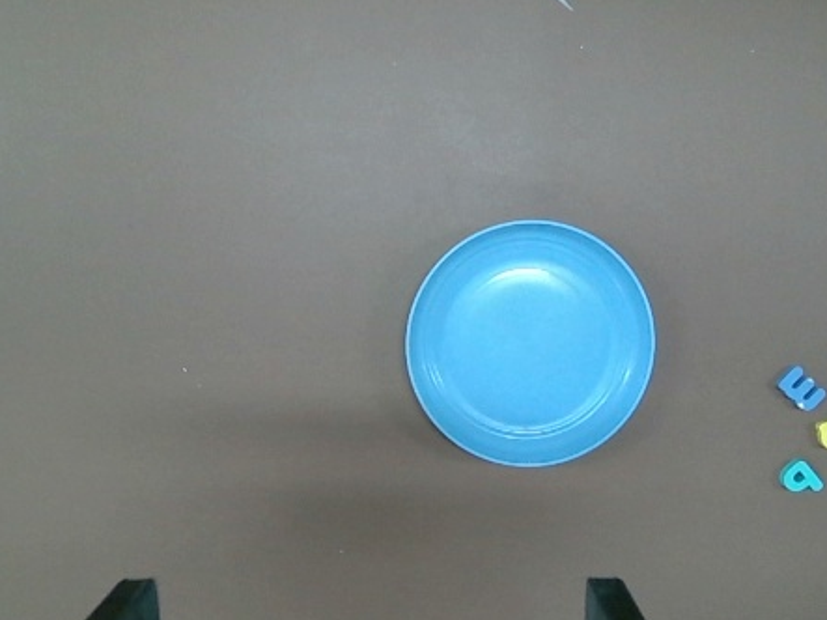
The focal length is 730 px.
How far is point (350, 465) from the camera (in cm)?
60.7
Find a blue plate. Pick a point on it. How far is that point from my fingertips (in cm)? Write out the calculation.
Where the fingertips would meet: pixel (374, 595), depth ~ 16.4 cm
Blue plate: pixel (532, 327), depth ~ 58.9 cm
Forward = object depth - fingertip depth = 58.9 - 16.4 = 42.5 cm
Right of the fingertips ~ 10.2 cm
Down from the fingertips ~ -5.8 cm
Distance = sqrt(forward**2 + right**2 + down**2) = sqrt(42.5**2 + 10.2**2 + (-5.8)**2) = 44.1 cm
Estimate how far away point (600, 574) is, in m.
0.614
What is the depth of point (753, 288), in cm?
59.5
